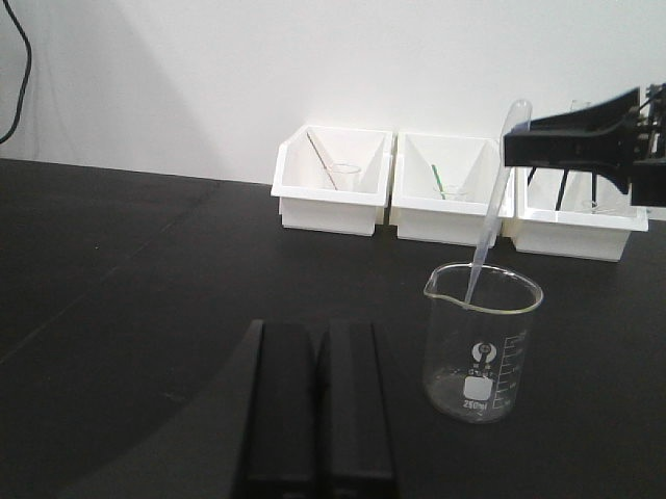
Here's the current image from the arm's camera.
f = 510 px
1. What's the distance between the spot at [281, 107] and the spot at [138, 376]?
A. 583 mm
B. 238 mm
C. 912 mm
D. 373 mm
A. 583 mm
2. What's the distance between the spot at [151, 99] and the spot at [540, 457]?
A. 815 mm
B. 196 mm
C. 399 mm
A. 815 mm
3. What's the distance between the spot at [185, 107] and the spot at [442, 480]?
A. 416 mm
B. 1979 mm
C. 908 mm
C. 908 mm
4. Work out whether the spot at [239, 149] or the spot at [540, 457] is the more distant one.
A. the spot at [540, 457]
B. the spot at [239, 149]
B. the spot at [239, 149]
5. Is the spot at [138, 376] or is the spot at [442, 480] the farther one from the camera?
A. the spot at [138, 376]
B. the spot at [442, 480]
A. the spot at [138, 376]
6. I want to know how far the spot at [281, 107] is from the camera.
A. 883 mm
B. 508 mm
C. 292 mm
A. 883 mm
